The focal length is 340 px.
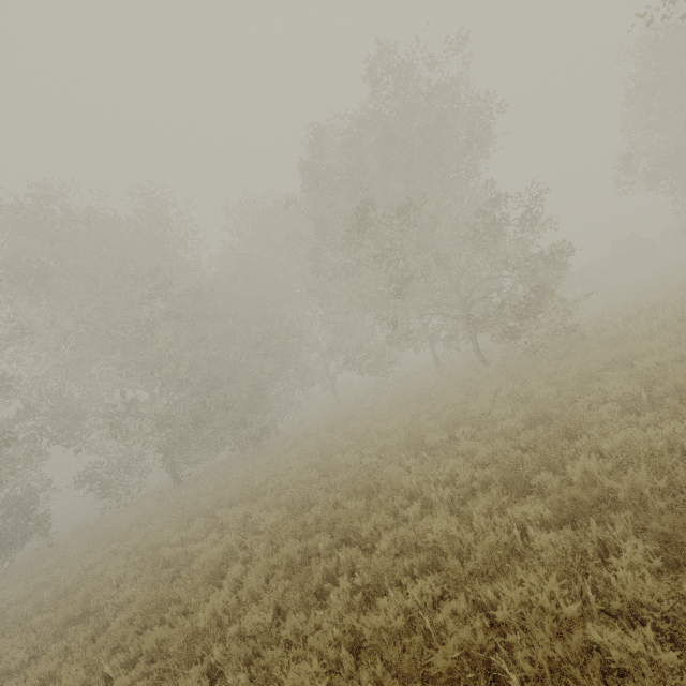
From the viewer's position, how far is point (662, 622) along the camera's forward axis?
2.66m

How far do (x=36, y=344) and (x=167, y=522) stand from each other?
1474cm

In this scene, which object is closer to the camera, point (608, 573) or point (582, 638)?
point (582, 638)

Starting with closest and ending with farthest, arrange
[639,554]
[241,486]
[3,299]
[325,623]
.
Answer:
[639,554], [325,623], [241,486], [3,299]

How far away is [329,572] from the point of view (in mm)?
5559

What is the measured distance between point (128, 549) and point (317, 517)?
28.3 ft

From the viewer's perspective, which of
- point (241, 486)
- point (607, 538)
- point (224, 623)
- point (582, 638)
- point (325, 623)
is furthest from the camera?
point (241, 486)

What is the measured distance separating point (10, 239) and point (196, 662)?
21.3m

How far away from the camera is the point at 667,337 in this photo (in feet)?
29.3

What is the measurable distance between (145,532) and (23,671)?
25.0ft

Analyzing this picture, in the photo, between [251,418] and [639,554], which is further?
[251,418]

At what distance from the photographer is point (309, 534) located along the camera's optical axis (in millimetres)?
7516

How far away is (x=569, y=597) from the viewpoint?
3.41 m

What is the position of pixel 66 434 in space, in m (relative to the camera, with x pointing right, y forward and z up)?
(-14.02, 17.42, -4.65)

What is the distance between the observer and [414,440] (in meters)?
9.27

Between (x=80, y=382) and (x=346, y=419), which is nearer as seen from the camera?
(x=346, y=419)

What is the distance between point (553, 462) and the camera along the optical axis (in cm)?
573

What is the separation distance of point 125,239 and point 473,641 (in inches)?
978

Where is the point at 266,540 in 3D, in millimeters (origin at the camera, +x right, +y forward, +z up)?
(-1691, 7570, -4365)

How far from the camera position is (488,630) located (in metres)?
3.43

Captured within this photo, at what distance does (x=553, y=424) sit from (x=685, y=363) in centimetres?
247

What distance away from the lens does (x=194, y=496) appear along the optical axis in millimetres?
15844

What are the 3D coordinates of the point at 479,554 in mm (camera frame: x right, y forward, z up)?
(1540, 3865, -2386)
